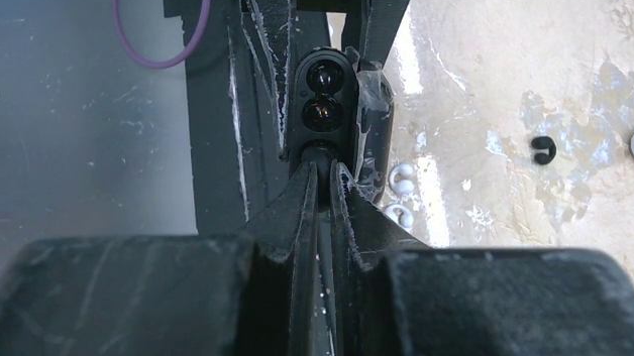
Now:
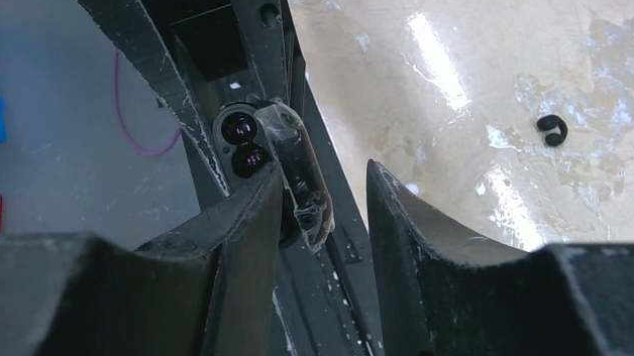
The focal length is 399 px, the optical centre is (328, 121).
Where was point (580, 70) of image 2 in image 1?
[581, 103]
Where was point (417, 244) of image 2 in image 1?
on the gripper
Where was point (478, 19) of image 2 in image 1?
[507, 29]
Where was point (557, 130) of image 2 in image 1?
[547, 151]
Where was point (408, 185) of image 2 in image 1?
[403, 164]
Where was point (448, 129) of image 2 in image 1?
[453, 123]
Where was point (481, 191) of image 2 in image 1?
[466, 186]
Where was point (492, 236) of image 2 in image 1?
[465, 228]
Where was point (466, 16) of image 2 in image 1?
[498, 22]
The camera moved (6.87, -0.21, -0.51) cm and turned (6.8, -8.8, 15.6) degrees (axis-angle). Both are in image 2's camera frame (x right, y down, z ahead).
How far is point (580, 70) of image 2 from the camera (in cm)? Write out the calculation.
In image 1: (581, 103)
Lens distortion: small
With the camera's turn undone = (581, 103) rotated by (-6.8, 8.8, -15.6) degrees = (663, 67)
Parallax in x = 663 - 580 = 83 px
Pixels from centre = 663 - 328 = 335 px
Depth = (focal length · move right - pixels from centre · move ahead) / parallax = (399 · 6.87 - 335 · (-0.51)) / 83 = (2741.13 - (-170.85)) / 83 = 2911.98 / 83 = 35.1 cm
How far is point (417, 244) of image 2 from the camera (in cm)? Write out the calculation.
In image 1: it moves with the camera, so can't triangulate
Depth by eye ≈ 7.2 cm
